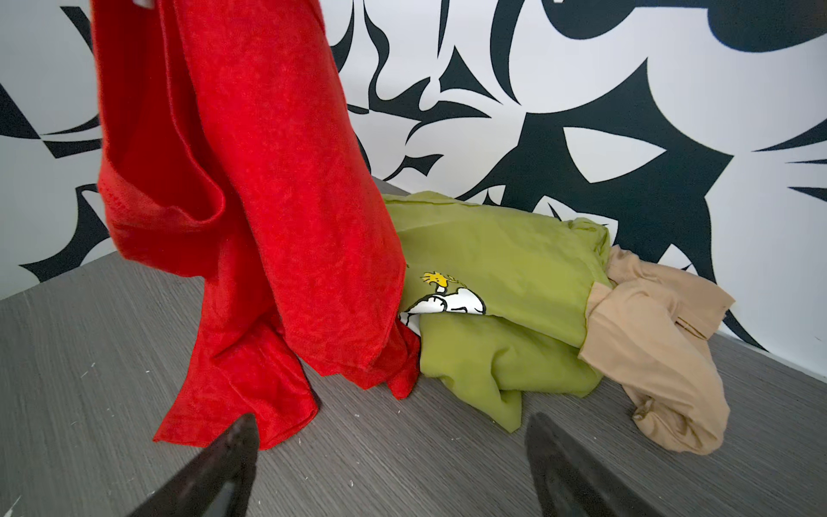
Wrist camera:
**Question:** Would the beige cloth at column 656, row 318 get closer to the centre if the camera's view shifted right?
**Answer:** Yes

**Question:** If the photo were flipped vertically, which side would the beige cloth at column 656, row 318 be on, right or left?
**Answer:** Right

